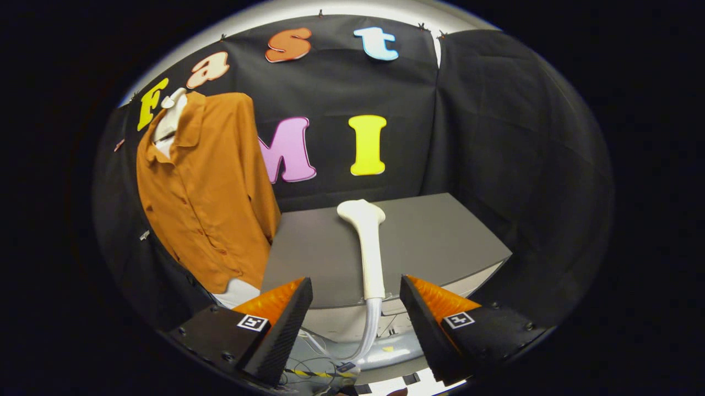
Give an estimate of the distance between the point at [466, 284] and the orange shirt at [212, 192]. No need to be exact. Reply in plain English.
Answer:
The distance is about 587 mm.
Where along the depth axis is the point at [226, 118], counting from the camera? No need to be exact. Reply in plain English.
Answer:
I'd estimate 247 mm.
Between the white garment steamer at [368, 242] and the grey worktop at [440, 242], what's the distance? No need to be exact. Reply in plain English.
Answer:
approx 168 mm
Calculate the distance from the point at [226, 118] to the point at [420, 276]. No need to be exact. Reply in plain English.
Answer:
~518 mm
